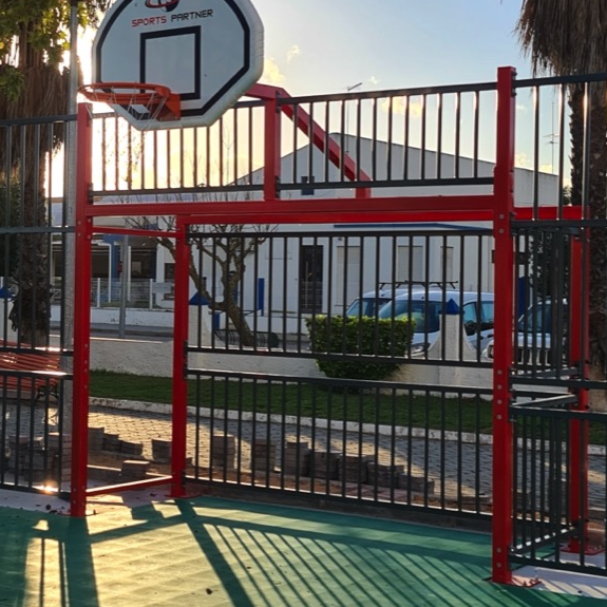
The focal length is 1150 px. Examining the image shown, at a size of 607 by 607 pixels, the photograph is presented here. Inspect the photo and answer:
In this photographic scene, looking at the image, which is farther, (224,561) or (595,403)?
(595,403)

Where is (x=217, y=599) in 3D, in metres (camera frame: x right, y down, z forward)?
(-0.49, 1.71, 6.66)

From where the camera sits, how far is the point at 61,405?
9314 millimetres

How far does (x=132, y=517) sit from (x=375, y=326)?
7.92 feet

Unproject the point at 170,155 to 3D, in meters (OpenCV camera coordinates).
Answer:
(-1.05, -1.17, 9.01)

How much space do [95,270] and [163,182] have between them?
4767cm

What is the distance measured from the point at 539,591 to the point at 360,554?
141cm

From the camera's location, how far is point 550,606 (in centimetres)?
658

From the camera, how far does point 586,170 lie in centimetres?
665

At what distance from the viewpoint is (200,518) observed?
355 inches

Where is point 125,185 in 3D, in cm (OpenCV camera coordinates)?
(-143, -95, 919)

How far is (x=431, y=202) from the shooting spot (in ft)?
25.1

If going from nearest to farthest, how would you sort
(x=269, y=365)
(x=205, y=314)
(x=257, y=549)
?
(x=257, y=549)
(x=269, y=365)
(x=205, y=314)

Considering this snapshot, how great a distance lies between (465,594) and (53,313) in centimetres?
3275

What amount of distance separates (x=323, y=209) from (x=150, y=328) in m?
33.0

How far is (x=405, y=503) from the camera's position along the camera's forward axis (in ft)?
29.6

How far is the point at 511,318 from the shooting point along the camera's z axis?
713 cm

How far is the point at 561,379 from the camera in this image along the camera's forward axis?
7.25m

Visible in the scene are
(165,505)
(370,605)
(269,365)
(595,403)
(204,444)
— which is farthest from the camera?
(269,365)

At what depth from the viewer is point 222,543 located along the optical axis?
26.7 feet

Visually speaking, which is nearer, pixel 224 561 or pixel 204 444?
pixel 224 561

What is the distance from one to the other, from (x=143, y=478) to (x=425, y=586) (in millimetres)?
3907

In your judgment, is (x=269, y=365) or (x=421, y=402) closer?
(x=421, y=402)
